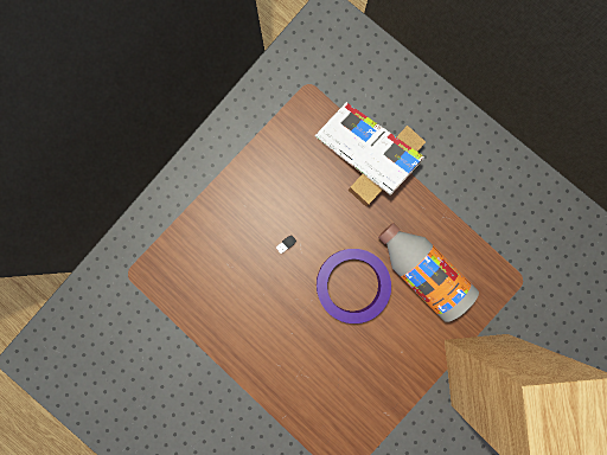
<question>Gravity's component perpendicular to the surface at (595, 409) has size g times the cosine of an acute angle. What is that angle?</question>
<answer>0°.</answer>
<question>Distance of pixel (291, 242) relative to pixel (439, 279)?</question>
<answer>0.212 m.</answer>
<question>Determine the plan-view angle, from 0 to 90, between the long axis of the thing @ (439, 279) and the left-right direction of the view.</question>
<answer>45°.</answer>
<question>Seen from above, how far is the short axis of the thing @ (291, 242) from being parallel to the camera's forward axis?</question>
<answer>39°.</answer>
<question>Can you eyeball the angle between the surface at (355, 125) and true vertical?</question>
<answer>70°.</answer>
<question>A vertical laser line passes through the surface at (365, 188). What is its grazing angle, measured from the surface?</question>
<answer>89°.</answer>
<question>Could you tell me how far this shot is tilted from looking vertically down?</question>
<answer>3°.</answer>
